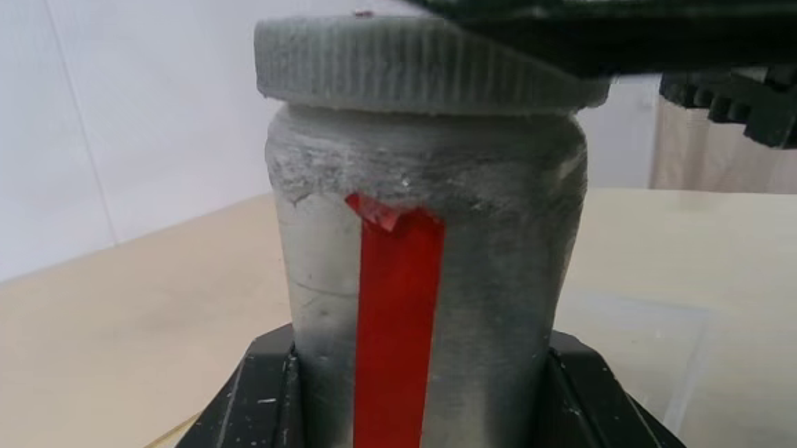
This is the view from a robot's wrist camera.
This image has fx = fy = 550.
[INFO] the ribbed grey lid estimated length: 1.3 inches
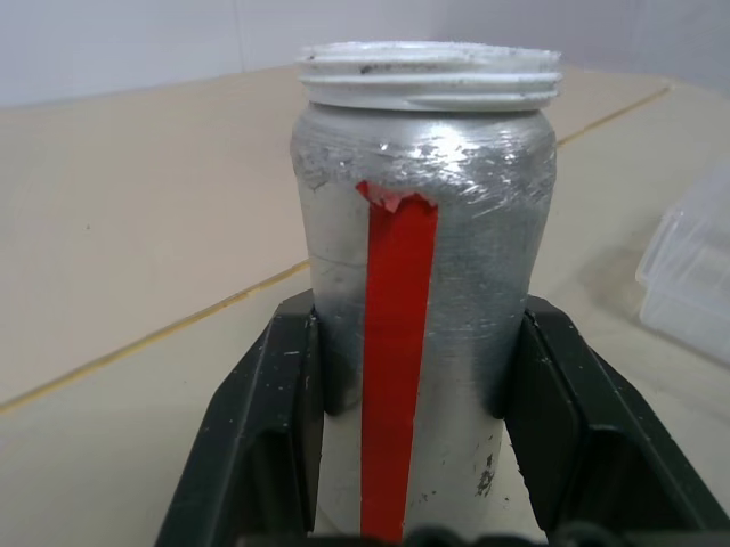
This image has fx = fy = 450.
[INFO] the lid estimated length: 1.5 inches
